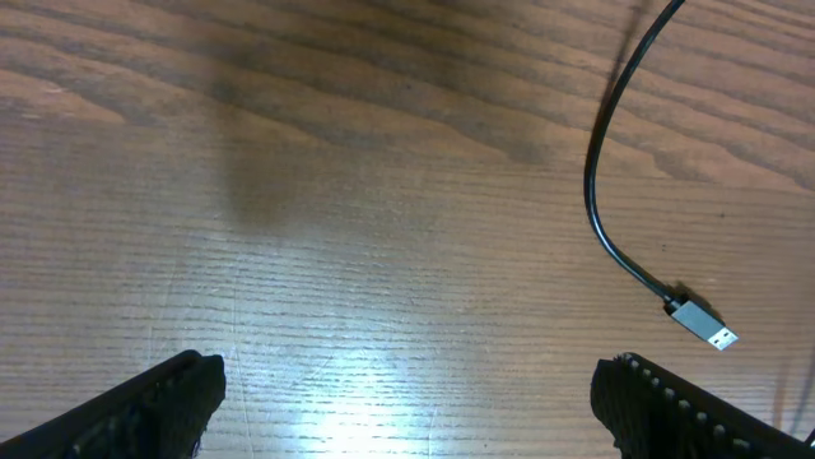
- how far r the fingers from the silver USB plug at (x=703, y=324)
- 7.8 in
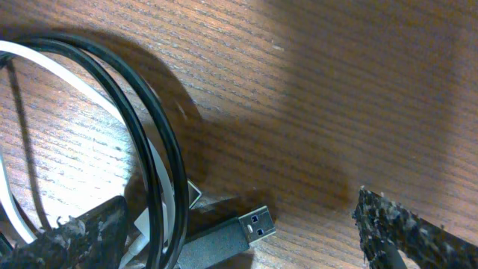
- how far r the fingers from the USB plug at (x=250, y=223)
- 0.2 in
